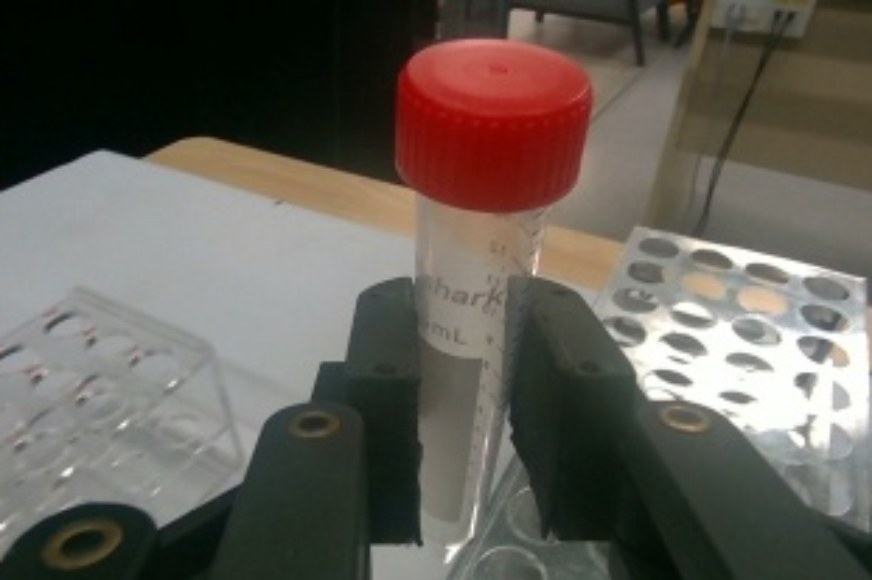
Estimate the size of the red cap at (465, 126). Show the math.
Real size ≈ 1.9 cm
Edge pixels: (396, 126), (587, 126)
Size in pixels = 587 − 396 = 191 px
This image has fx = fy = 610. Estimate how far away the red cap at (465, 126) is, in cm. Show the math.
Distance = focal length × real size ÷ size in pixels = 610 × 1.9 ÷ 191 = 6.1 cm
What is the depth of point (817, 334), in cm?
23.8
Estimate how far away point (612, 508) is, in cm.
8.1
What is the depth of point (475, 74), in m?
0.062
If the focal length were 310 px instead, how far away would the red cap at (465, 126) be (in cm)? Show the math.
Distance = focal length × real size ÷ size in pixels = 310 × 1.9 ÷ 191 = 3.1 cm
